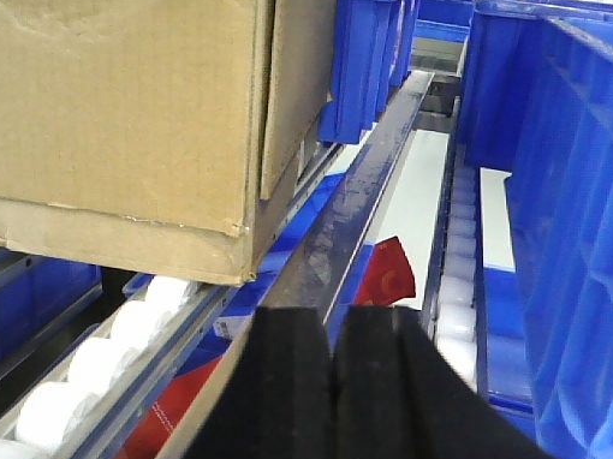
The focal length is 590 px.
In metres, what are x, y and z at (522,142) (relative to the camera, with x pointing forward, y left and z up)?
(0.568, -0.211, 0.085)

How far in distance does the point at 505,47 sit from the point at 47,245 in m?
0.461

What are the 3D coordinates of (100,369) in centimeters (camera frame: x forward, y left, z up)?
(30.9, 10.3, -7.0)

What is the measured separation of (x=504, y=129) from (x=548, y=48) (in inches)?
5.86

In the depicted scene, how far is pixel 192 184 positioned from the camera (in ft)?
1.099

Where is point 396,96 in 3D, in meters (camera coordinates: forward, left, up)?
(0.848, -0.131, 0.194)

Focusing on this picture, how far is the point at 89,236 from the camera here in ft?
1.207

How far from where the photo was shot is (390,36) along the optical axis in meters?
0.718

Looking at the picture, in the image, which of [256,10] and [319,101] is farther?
[319,101]

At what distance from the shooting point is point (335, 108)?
653 millimetres

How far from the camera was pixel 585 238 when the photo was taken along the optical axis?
10.42 inches

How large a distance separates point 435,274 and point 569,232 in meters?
0.141

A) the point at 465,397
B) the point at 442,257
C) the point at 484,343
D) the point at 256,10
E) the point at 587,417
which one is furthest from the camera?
the point at 442,257

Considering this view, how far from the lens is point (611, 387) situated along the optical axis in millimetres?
219

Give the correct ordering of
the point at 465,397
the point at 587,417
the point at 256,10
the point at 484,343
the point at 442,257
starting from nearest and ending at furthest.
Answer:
the point at 465,397, the point at 587,417, the point at 256,10, the point at 484,343, the point at 442,257

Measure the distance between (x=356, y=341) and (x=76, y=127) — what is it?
0.277 metres

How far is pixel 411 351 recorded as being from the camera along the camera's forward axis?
98 millimetres

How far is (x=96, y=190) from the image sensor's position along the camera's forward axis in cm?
34.7

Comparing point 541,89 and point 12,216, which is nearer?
point 12,216

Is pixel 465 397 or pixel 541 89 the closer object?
pixel 465 397

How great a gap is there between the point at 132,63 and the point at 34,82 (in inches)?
2.30

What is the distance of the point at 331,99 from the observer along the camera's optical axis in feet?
2.045

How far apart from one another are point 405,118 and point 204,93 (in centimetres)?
45.5
